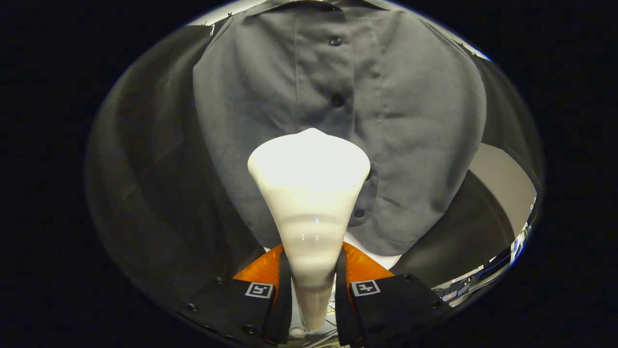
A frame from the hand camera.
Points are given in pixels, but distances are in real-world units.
Point 365,257 lies at a distance from point 270,272 of about 79 millimetres.
The scene depth at point 325,270 is 104 millimetres.
Seen from the camera, point 354,268 lies at a depth of 96 millimetres.
Taking depth into account, point 265,272 and point 360,259 are 79 millimetres apart.
Looking through the camera, point 265,272 is about 92 millimetres away.
